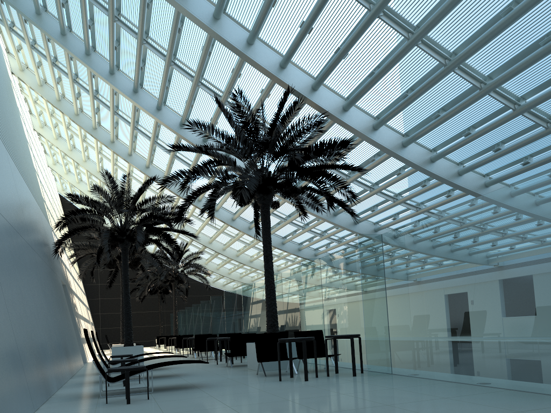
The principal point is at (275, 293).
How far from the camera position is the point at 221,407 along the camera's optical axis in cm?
604

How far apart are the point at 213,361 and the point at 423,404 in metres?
10.7

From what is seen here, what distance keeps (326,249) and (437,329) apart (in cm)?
1630

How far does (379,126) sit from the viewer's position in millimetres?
12251

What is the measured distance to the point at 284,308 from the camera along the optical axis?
46.2ft

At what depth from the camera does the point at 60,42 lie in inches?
625

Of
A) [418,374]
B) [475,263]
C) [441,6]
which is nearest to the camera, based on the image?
[475,263]

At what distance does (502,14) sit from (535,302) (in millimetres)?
5758

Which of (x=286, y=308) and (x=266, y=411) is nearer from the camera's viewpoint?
(x=266, y=411)

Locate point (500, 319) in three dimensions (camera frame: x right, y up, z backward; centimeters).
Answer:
(300, -34, -624)

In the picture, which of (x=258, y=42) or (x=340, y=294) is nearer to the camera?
(x=340, y=294)

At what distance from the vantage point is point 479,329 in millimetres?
6606

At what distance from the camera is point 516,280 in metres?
5.98

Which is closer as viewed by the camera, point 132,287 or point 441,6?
point 441,6

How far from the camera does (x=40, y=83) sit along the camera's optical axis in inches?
827

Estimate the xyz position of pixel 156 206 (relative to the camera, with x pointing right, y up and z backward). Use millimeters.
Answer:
(-3808, 2794, -15058)

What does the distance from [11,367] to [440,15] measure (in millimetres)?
9156

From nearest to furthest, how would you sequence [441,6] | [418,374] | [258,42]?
[418,374], [441,6], [258,42]

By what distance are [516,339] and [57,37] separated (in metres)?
17.1

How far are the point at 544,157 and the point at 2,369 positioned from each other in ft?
40.6

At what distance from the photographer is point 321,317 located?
11.5 metres

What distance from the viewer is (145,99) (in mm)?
16638

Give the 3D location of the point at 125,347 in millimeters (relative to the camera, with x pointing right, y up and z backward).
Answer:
(-4902, -1747, -15345)
